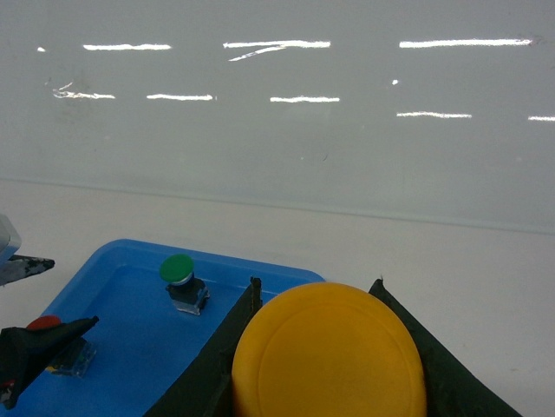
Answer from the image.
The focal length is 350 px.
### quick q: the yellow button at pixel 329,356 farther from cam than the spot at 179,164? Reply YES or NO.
NO

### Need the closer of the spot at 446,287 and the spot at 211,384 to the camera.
The spot at 211,384 is nearer.

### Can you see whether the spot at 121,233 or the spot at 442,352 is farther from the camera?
The spot at 121,233, I'd say.

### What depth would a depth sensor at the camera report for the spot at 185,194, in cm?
60.8 centimetres from the camera.

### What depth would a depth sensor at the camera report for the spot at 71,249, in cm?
Approximately 53.1 centimetres.

